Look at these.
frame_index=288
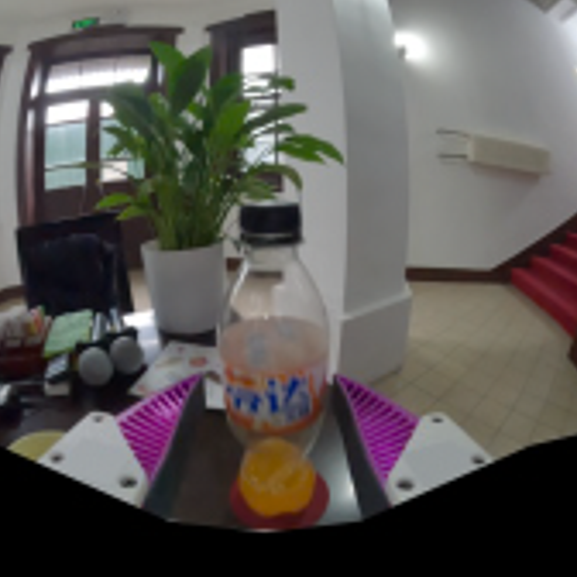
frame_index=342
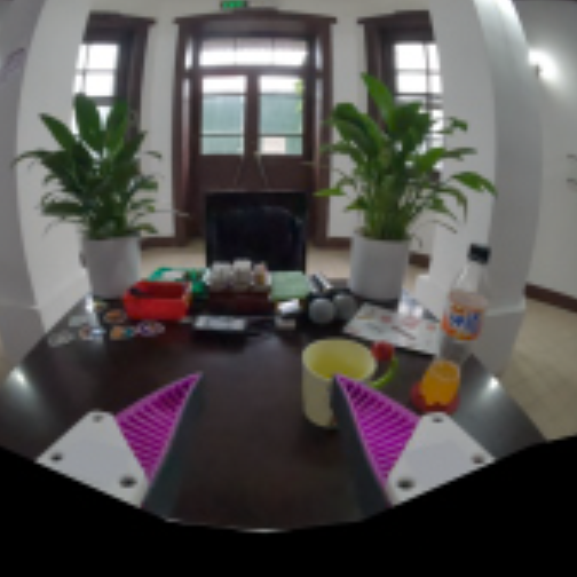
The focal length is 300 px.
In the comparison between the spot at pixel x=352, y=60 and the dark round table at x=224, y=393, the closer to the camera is the dark round table at x=224, y=393.
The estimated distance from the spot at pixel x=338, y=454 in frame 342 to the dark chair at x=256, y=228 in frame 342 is 3 feet.
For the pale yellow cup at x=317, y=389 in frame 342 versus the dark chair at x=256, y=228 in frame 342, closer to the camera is the pale yellow cup.
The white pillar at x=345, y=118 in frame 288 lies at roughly 3 feet from the camera.
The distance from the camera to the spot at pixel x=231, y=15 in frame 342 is 8 feet.
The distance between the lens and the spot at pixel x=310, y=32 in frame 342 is 9 feet.
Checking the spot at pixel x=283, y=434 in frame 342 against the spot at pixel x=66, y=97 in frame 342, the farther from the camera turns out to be the spot at pixel x=66, y=97 in frame 342.
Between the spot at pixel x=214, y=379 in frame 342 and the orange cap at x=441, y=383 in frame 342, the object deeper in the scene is the spot at pixel x=214, y=379 in frame 342.
